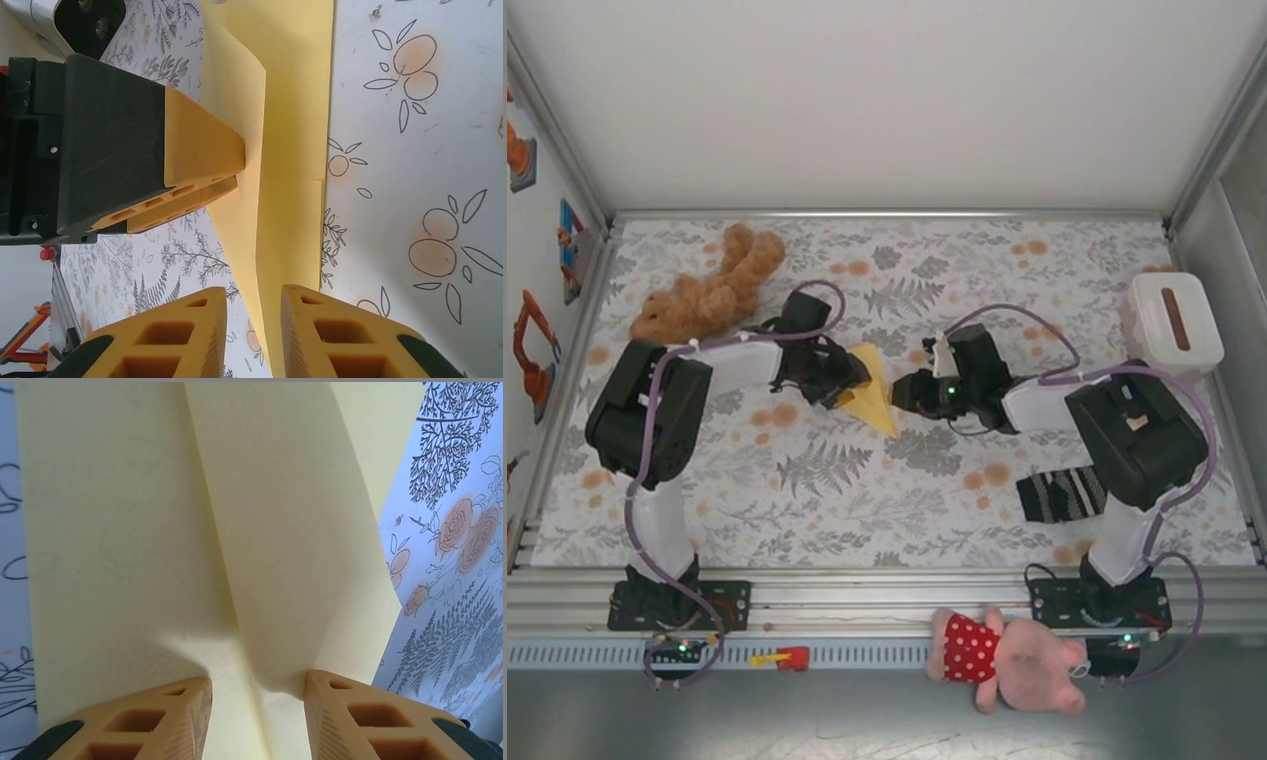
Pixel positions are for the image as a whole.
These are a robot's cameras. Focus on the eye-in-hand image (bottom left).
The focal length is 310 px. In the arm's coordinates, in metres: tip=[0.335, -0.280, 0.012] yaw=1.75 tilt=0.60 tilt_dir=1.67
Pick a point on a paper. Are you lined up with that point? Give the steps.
Paper: at (157, 500)
Going straight down, the gripper lands at: (242, 673)
Offset right in the picture ≈ -0.019 m
Offset up in the picture ≈ 0.059 m
Picture right, in the arm's axes = (cos(yaw), sin(yaw)) = (cos(1.75), sin(1.75)) = (-0.178, 0.984)
Picture up, in the arm's axes = (-sin(yaw), cos(yaw)) = (-0.984, -0.178)
Move = offset right · picture right + offset up · picture up = -0.019 · (-0.178, 0.984) + 0.059 · (-0.984, -0.178) = (-0.055, -0.029) m
Target = tip + move = (0.335, -0.280) + (-0.055, -0.029) = (0.280, -0.309) m
Length of the move = √((-0.055)² + (-0.029)²) = 0.062 m
Lined up (within 0.02 m)? 0.062 ≥ 0.02, so no
